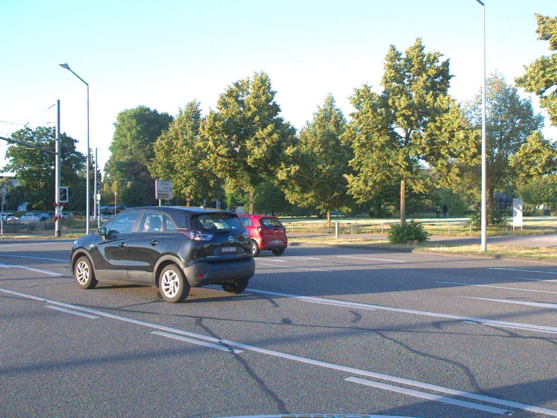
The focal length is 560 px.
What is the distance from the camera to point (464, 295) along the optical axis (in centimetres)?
1071

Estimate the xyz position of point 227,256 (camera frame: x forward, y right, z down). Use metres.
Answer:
(9.24, -0.83, 0.74)

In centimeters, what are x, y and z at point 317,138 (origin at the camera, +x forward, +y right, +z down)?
(3855, 269, -464)

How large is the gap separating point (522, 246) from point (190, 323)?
811 inches

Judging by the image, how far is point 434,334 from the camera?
7095 millimetres

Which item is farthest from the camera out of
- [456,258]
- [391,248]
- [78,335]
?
[391,248]

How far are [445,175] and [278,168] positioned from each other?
984cm

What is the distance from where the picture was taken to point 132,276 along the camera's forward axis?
10.1m

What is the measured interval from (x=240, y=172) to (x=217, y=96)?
179 inches

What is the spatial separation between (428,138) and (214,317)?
62.4 ft

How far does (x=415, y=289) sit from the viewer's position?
1160cm

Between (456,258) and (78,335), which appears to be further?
(456,258)

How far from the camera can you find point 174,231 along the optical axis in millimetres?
11767

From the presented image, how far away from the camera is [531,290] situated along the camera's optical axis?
1147 cm

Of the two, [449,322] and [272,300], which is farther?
[272,300]

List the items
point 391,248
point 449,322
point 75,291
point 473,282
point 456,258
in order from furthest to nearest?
point 391,248 > point 456,258 > point 473,282 > point 75,291 > point 449,322

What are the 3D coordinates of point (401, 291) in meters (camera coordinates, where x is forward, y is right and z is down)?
(11.15, 2.45, 1.57)

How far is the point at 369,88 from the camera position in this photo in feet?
82.1

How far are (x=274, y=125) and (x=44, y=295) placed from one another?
22941 mm

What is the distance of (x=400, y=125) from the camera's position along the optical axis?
984 inches

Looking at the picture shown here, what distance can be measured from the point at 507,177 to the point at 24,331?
3017 centimetres

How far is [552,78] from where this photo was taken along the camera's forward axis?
19.6 metres

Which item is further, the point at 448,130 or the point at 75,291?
the point at 448,130
